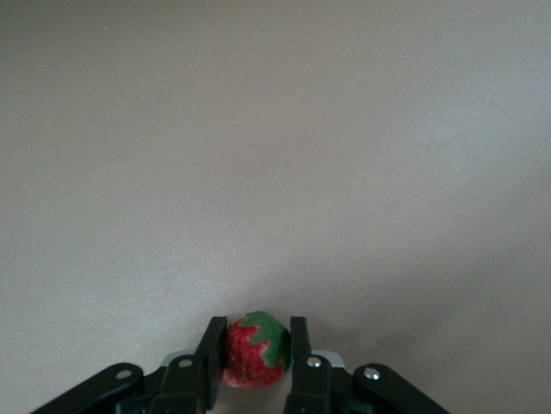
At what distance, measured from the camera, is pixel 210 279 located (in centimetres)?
17.1

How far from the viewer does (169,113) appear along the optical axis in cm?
19.7

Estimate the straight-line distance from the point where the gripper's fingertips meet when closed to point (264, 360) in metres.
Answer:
0.03

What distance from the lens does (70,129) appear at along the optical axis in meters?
0.19

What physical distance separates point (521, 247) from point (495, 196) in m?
0.03

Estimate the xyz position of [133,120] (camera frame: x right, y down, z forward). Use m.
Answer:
(-0.085, -0.053, 0.195)

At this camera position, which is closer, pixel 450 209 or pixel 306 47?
pixel 450 209

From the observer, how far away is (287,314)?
0.17m

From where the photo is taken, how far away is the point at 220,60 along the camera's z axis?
0.21 meters

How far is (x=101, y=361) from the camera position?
0.16 metres

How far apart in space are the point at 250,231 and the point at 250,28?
0.450 ft

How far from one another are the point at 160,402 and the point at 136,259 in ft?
0.32

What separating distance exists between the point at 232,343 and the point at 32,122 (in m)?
0.17

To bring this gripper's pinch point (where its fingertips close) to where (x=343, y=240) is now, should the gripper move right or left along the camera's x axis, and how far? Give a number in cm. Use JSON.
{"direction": "right", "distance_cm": 4.6}

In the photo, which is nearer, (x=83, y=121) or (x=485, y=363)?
(x=485, y=363)

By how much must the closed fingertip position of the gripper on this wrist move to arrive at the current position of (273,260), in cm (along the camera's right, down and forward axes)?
(0.8, -3.6, 1.1)

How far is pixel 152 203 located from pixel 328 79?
0.13 m

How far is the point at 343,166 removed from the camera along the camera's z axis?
7.61 inches

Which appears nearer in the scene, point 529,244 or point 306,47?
point 529,244

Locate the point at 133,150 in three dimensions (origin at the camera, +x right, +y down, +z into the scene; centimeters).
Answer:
(-8.3, -3.4, 19.0)

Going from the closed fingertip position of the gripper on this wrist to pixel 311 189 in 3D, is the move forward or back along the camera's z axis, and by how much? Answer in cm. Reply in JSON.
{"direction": "forward", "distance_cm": 2.4}

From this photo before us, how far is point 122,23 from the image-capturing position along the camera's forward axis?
214 mm

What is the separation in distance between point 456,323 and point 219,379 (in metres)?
0.12

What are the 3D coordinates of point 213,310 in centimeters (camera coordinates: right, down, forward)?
(-3.2, 5.0, 16.7)

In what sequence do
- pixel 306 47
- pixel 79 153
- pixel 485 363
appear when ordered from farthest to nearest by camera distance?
pixel 306 47 > pixel 79 153 > pixel 485 363

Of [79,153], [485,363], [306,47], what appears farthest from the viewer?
[306,47]

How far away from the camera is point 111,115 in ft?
0.64
